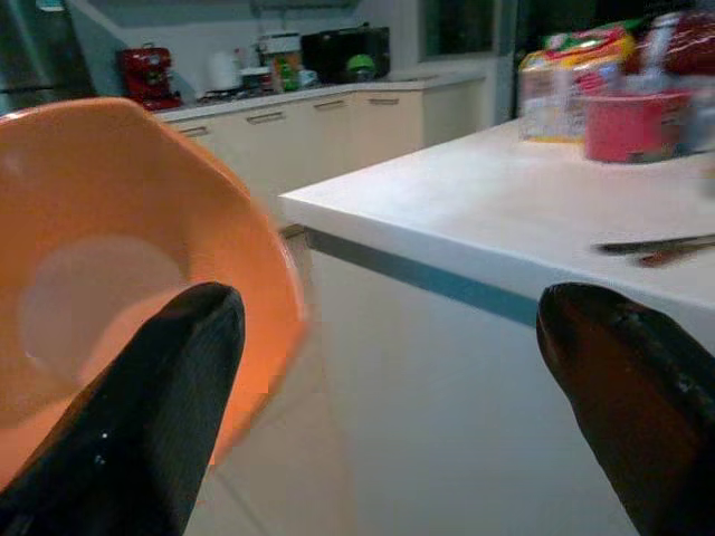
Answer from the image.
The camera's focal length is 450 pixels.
depth reading for the spot at pixel (340, 274) = 57.6cm.
the spot at pixel (373, 189) z distance from camera = 57.1cm.
range to the spot at pixel (83, 366) = 22.4cm.
lens-to-spot at pixel (140, 334) distance = 7.3cm.
the spot at pixel (570, 41) minus the spot at pixel (652, 85) depth = 12.9cm.
